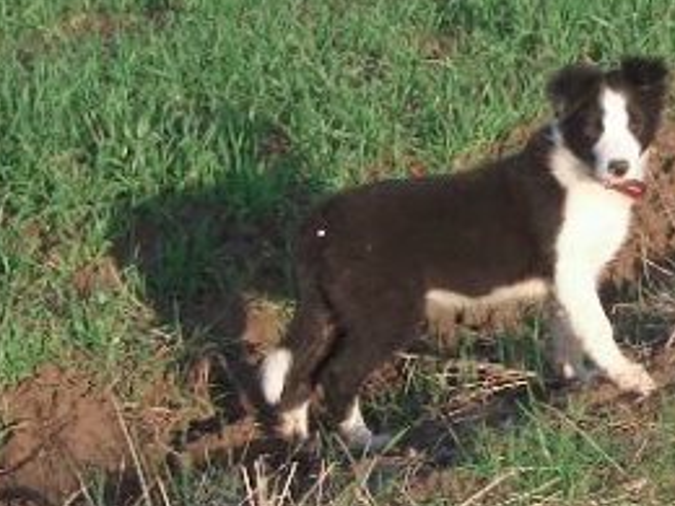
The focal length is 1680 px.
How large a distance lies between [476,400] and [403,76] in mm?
2181

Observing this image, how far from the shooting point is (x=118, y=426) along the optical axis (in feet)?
19.2

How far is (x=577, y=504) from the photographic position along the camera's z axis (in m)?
4.25

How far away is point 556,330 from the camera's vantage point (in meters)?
5.73

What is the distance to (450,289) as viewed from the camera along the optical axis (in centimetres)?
548

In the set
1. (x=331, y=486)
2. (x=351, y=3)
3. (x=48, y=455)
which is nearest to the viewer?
(x=331, y=486)

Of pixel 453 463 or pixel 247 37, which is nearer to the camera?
pixel 453 463

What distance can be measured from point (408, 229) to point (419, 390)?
825mm

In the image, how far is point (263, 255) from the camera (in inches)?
258

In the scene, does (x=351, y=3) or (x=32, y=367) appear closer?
(x=32, y=367)

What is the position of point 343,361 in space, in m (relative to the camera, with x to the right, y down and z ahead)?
(0.02, 0.36, 5.48)

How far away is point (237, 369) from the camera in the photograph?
20.2 ft

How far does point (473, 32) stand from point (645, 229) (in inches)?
56.7

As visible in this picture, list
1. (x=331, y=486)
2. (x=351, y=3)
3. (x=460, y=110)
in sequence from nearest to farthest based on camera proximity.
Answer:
(x=331, y=486)
(x=460, y=110)
(x=351, y=3)

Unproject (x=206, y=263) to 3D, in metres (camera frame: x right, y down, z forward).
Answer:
(-0.50, 0.04, 6.48)

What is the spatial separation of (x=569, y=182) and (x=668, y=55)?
8.54ft

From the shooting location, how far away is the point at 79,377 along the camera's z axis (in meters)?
5.95

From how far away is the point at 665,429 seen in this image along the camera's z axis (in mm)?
4627

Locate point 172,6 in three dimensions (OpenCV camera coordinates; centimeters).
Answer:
(-85, -129, 889)

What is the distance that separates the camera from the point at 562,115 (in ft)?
18.1

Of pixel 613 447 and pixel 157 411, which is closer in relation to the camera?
pixel 613 447

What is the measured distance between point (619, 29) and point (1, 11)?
10.2 feet

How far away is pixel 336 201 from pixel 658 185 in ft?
7.75
